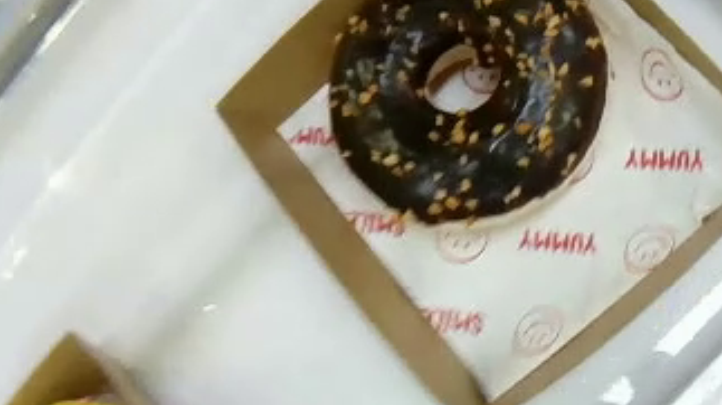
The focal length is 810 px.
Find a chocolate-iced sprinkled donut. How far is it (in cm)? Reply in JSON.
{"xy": [439, 166], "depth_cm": 24.5}
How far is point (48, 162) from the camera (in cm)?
32.3
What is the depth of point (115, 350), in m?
0.30
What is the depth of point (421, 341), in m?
0.26
